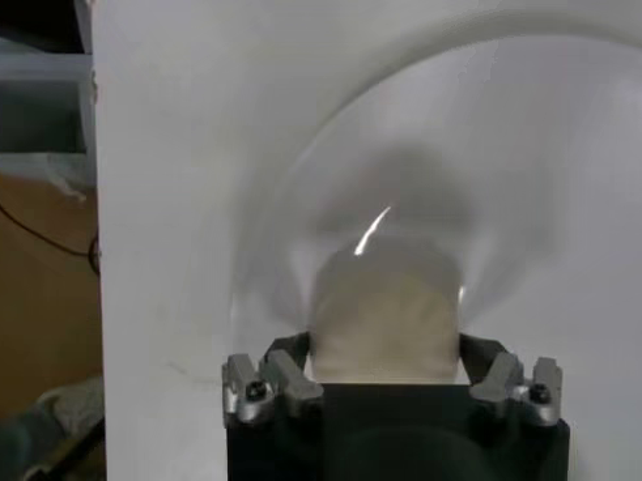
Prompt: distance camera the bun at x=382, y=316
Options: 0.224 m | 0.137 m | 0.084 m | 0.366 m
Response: 0.224 m

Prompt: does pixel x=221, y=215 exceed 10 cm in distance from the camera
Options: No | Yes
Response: Yes

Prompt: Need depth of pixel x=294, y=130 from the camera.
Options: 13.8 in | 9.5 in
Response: 9.5 in

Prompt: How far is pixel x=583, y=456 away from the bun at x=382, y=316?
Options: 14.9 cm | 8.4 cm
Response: 14.9 cm

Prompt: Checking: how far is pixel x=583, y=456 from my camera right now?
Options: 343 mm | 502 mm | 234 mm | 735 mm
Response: 234 mm

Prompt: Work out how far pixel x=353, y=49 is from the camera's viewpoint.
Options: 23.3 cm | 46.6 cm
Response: 23.3 cm

